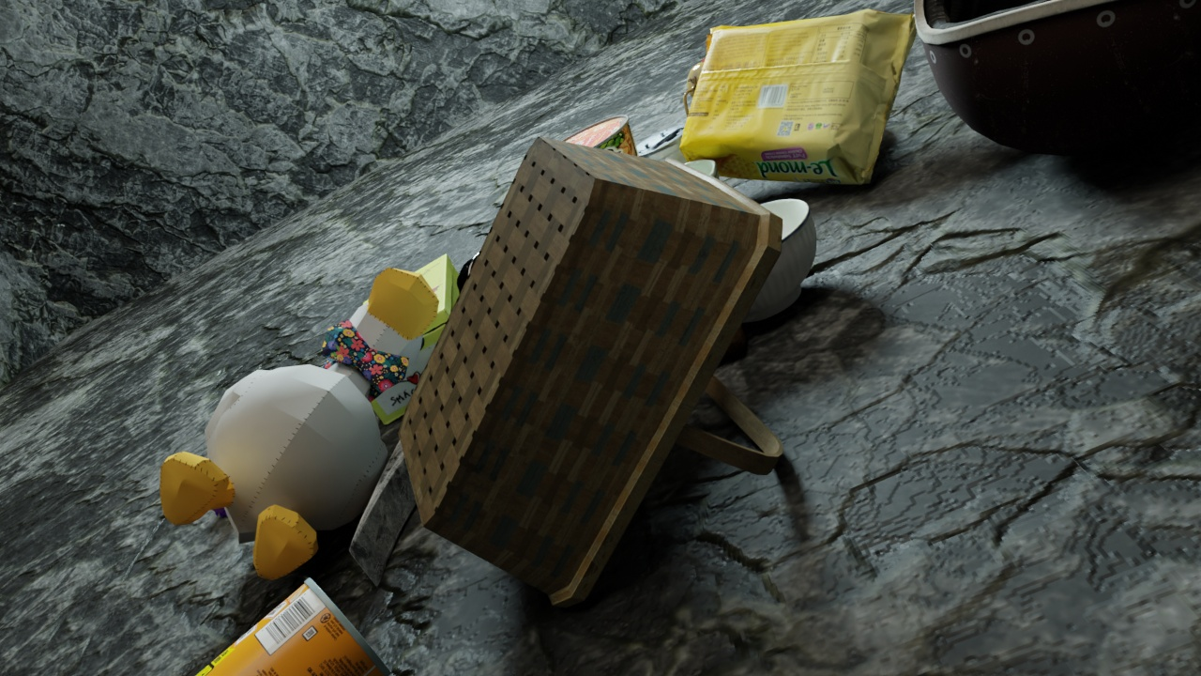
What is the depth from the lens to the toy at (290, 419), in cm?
71.1
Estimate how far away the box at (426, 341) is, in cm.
93.6
